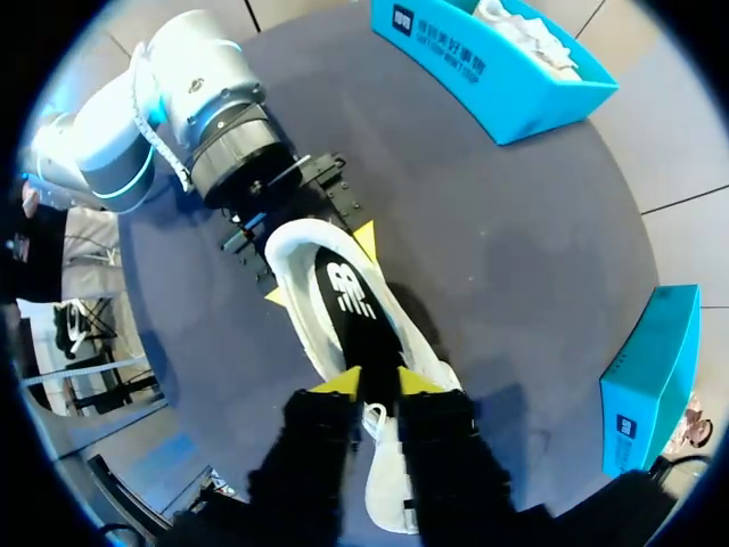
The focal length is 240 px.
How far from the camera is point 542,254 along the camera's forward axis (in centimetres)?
25.8

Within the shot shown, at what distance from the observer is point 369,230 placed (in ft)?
0.680

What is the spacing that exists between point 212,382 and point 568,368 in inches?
19.73

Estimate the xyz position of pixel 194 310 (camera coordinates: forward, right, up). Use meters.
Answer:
(0.248, -0.250, -0.041)

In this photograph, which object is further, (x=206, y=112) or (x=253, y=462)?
(x=253, y=462)

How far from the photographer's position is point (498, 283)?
0.838 ft

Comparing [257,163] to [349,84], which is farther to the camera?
[349,84]

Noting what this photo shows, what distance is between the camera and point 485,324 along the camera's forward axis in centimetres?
25.3

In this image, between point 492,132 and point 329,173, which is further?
point 492,132

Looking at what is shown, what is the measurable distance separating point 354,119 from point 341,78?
0.334 ft

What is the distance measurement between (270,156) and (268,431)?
0.308 m

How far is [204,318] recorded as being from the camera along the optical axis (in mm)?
248

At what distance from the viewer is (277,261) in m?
0.146

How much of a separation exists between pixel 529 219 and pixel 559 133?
212 millimetres

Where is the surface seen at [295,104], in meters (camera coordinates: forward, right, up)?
(0.264, -0.124, 0.256)

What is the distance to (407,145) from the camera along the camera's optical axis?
0.262 meters

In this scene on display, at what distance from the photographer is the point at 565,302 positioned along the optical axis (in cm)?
25.6

